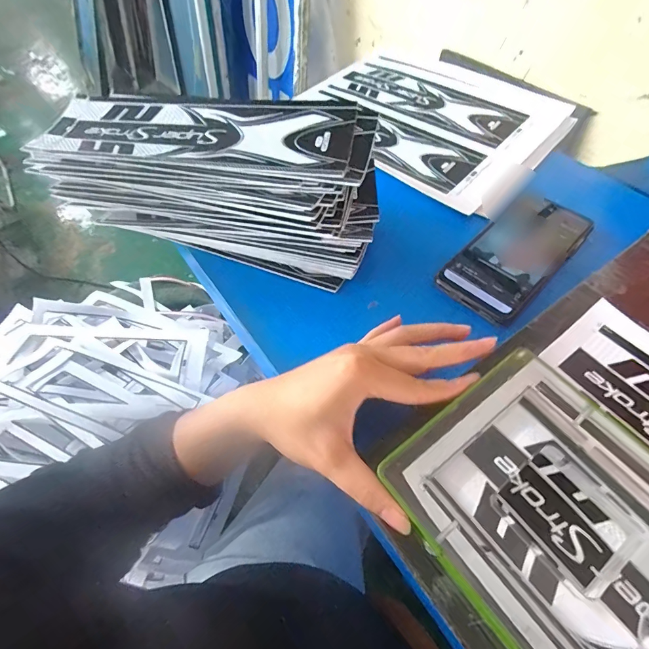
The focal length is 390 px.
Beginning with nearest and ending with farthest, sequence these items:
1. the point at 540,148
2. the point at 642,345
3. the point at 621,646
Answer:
1. the point at 621,646
2. the point at 642,345
3. the point at 540,148

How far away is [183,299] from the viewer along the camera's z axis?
0.87 metres

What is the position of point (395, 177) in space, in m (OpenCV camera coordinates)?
(0.074, -0.153, 0.403)

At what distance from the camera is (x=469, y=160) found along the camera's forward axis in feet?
1.51

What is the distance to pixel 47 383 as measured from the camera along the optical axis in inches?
23.32

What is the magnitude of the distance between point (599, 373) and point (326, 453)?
0.693 ft

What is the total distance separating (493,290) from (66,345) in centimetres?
64.8

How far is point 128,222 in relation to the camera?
0.39m

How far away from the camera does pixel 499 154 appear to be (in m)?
0.46

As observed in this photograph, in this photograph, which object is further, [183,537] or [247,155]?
[183,537]

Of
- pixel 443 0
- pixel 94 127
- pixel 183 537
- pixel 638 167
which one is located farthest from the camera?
pixel 443 0

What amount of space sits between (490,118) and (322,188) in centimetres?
32.4

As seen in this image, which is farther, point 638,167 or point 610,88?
point 610,88

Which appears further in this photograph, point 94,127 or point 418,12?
point 418,12

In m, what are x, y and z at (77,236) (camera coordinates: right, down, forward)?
(-1.359, -0.484, 2.135)

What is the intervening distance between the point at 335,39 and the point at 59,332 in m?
1.42

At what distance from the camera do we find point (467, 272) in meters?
0.36

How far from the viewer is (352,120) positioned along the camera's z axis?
33.3 centimetres

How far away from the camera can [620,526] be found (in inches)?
8.83

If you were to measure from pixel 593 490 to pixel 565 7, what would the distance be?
1.08 m

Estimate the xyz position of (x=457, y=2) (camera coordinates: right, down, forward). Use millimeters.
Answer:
(366, -883, 1068)

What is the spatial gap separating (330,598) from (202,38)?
6.750 ft

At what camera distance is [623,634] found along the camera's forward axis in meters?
0.19
